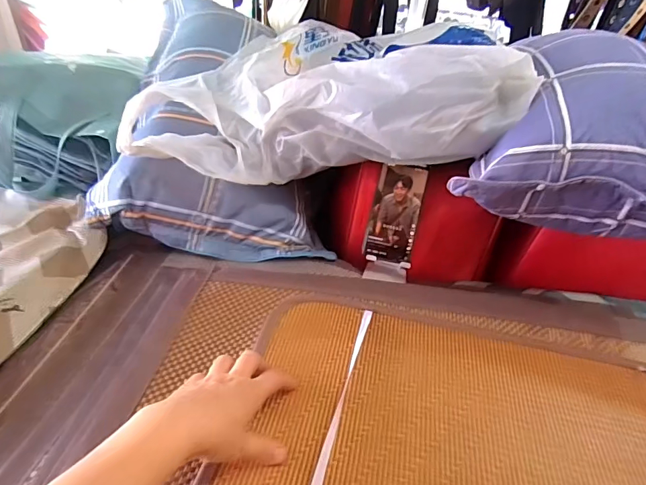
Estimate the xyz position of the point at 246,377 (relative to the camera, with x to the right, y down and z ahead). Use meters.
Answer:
(-0.071, 0.126, 0.397)

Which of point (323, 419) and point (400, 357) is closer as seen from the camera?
point (323, 419)

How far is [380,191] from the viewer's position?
0.66 metres

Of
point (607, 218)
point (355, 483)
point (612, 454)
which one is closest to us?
point (355, 483)

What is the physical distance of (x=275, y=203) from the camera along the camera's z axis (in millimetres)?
672

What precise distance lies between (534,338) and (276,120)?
17.38 inches

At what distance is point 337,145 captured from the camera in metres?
0.60

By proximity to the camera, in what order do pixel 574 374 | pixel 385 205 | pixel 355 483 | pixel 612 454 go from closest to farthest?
pixel 355 483 → pixel 612 454 → pixel 574 374 → pixel 385 205

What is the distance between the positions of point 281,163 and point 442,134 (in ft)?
0.74

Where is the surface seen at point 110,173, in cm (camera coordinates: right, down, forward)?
(-31.4, -10.2, 63.2)

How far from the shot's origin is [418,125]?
0.53 m

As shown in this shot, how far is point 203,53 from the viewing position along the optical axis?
2.525ft

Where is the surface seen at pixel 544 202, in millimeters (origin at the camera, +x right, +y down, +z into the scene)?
(279, -50, 538)

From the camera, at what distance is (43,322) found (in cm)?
52.8

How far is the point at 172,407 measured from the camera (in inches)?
12.32

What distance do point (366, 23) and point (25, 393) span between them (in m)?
1.04

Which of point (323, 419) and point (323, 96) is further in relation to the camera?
point (323, 96)

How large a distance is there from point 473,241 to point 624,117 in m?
0.27

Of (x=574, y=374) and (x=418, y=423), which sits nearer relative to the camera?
(x=418, y=423)

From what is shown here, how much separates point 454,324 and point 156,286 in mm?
406

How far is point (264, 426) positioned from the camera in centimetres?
40.7

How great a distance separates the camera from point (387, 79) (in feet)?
1.75

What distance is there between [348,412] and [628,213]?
42.7cm
